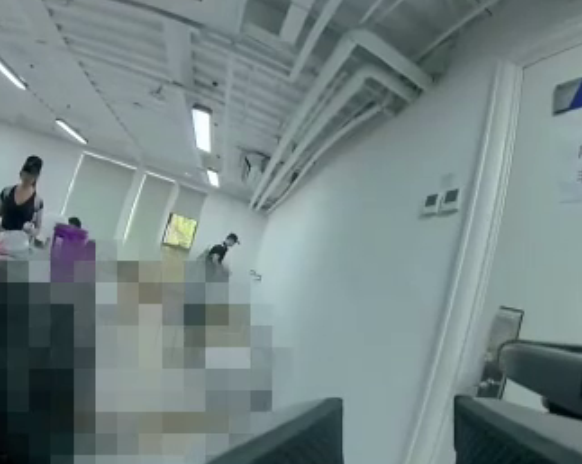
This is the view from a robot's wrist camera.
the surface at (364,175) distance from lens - 68.2 inches
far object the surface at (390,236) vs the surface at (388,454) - The surface at (390,236)
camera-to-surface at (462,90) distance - 38.7 inches
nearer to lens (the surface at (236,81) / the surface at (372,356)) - The surface at (372,356)
